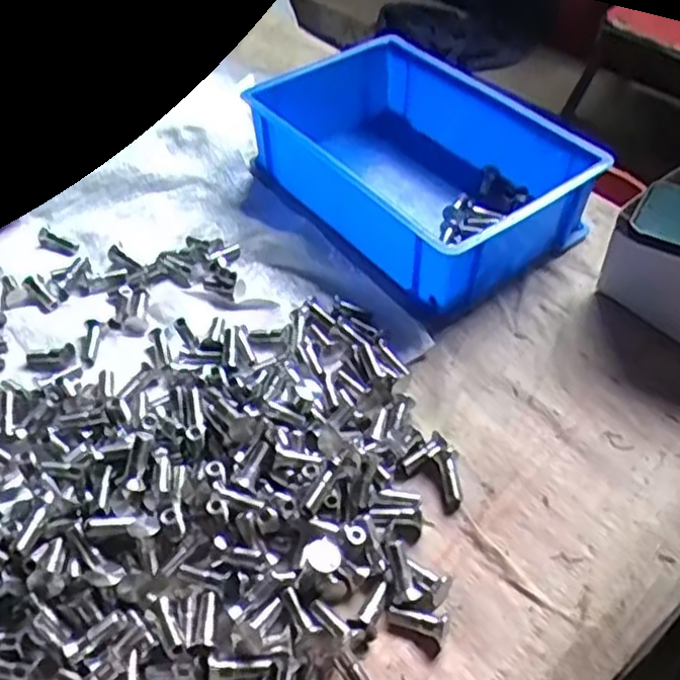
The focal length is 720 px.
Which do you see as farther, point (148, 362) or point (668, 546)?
point (148, 362)

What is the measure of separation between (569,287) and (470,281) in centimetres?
10.8

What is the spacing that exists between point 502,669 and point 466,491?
0.381ft

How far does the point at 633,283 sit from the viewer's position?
58.6 cm

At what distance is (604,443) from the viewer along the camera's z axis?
51.8 cm

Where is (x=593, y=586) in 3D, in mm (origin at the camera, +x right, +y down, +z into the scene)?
(156, 152, 442)

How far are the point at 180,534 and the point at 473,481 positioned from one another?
0.20 meters

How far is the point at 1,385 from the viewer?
0.55 m

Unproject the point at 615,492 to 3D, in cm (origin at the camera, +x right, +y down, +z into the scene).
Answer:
(18.7, 10.3, 48.8)

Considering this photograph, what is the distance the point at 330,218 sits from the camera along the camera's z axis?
0.67 m

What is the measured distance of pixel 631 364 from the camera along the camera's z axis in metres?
0.57

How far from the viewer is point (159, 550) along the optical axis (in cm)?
45.7

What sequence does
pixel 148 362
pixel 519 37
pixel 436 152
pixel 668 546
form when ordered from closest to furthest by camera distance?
pixel 668 546 → pixel 148 362 → pixel 436 152 → pixel 519 37

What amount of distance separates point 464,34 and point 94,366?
46.37 inches

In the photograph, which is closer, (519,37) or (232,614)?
(232,614)

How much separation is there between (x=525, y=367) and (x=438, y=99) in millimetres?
340

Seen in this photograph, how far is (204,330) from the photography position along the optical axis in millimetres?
586

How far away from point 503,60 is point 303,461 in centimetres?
114.3

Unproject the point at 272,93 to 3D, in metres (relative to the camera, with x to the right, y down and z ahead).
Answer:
(-0.064, -0.236, 0.688)

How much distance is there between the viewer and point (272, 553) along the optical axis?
1.487ft

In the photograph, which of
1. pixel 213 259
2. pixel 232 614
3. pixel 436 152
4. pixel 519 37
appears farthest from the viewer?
pixel 519 37

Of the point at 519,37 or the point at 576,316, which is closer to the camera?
the point at 576,316

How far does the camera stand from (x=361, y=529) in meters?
0.44
